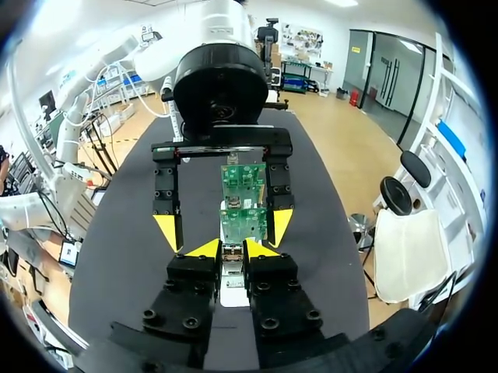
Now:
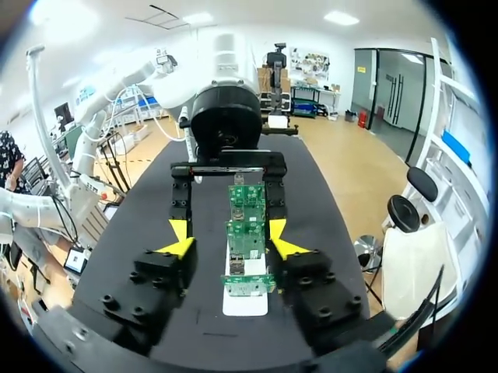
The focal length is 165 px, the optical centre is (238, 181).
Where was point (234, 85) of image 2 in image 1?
[231, 44]
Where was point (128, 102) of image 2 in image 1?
[112, 82]
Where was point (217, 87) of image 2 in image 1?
[209, 45]
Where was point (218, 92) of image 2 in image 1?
[211, 50]
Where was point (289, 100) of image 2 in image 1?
[279, 75]
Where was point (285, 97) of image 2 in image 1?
[275, 72]
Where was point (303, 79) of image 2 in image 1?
[294, 55]
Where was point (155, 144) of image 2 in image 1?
[141, 122]
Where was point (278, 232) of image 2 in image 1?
[283, 224]
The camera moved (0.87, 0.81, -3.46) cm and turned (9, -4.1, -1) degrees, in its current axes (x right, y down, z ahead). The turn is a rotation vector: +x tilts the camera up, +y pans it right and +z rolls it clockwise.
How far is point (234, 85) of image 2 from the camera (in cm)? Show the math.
In image 1: (231, 44)
Lens distortion: too large to triangulate
Estimated depth ≈ 13.3 cm
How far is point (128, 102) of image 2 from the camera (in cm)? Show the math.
In image 1: (112, 82)
Lens distortion: too large to triangulate
Estimated depth ≈ 364.5 cm
